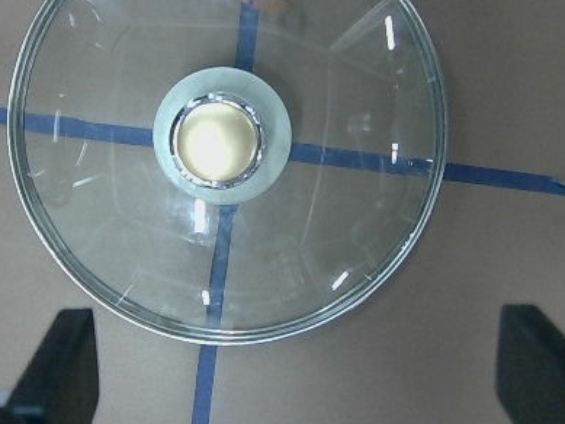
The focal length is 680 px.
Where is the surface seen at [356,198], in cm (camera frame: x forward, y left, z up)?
(37.9, -4.1, 0.8)

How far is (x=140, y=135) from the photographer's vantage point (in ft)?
1.215

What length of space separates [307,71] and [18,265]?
19.7cm

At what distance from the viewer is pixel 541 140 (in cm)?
37.3

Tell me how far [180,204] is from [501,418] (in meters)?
0.223

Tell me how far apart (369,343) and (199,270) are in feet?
0.346

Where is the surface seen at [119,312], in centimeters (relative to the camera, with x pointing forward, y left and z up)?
(38.6, 9.2, -5.7)

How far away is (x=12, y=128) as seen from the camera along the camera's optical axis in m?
0.363

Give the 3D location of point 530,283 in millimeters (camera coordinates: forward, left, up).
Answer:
(391, -138, -40)

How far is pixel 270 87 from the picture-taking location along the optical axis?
33.0 centimetres

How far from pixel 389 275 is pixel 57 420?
284 mm

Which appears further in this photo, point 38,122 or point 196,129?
point 38,122

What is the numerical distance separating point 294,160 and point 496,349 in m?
0.158

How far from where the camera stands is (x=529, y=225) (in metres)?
0.383

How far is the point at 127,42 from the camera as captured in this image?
359mm

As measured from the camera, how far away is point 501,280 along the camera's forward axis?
39.0 cm

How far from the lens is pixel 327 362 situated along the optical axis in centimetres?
40.0

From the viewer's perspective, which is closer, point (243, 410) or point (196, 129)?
point (196, 129)

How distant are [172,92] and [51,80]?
8.1 centimetres

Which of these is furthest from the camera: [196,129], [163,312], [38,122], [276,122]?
[163,312]

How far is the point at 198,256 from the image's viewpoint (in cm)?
38.5

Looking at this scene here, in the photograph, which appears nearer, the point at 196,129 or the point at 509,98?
the point at 196,129

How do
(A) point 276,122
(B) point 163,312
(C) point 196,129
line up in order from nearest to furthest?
(C) point 196,129 → (A) point 276,122 → (B) point 163,312
